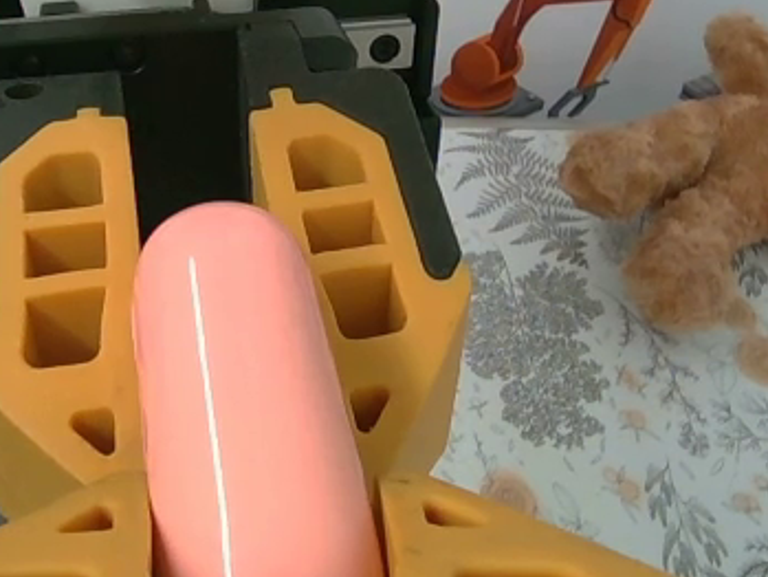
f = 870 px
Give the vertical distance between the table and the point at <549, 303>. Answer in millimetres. 0
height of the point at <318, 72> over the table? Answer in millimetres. 355
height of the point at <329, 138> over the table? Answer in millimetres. 355
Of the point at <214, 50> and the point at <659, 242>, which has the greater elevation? point at <214, 50>
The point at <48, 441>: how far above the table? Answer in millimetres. 347
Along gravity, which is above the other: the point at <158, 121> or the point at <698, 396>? point at <158, 121>
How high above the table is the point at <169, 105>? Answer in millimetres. 344
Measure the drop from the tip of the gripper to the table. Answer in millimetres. 348
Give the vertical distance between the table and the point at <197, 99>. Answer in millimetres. 345
